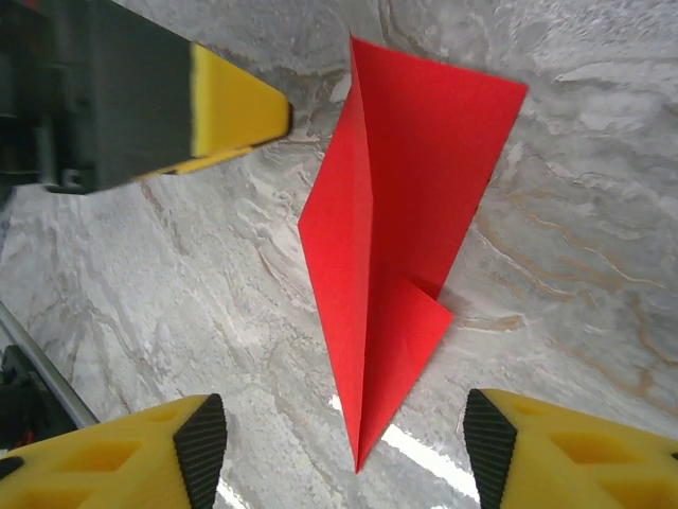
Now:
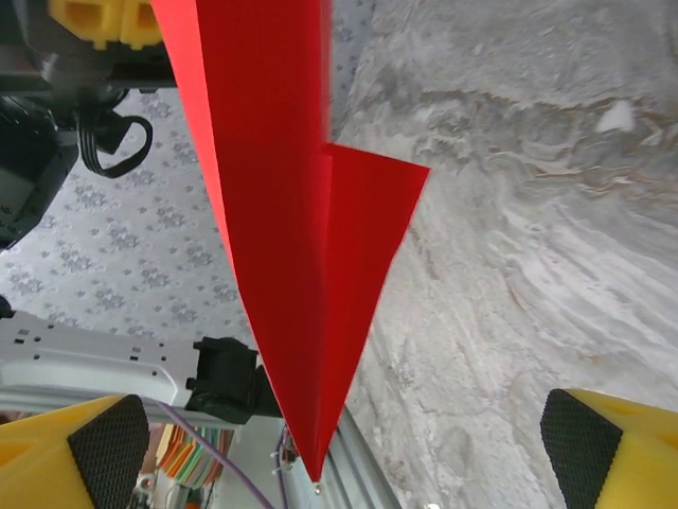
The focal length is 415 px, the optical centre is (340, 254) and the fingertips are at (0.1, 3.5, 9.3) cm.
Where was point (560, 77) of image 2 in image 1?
[296, 42]
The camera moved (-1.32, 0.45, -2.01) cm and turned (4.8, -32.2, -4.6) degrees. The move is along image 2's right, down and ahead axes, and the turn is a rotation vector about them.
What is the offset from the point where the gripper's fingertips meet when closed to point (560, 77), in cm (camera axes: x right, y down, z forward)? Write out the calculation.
In image 1: (296, 42)
Lens distortion: small
Without the rotation = (296, 42) rotated by (-4.8, 32.2, 4.6) degrees = (559, 70)
Parallax in y = 70 - 77 = -7 px, too small to triangulate
Estimated depth ≈ 26.3 cm
Right of the camera ≈ 14.2 cm
Down from the camera ≈ -11.4 cm
From the fingertips = (right, down, depth) - fingertips = (14.2, -11.4, 26.3) - (0.1, 3.5, 9.3) = (14.1, -14.9, 17.0) cm
Would the fingertips close on that exact spot? no
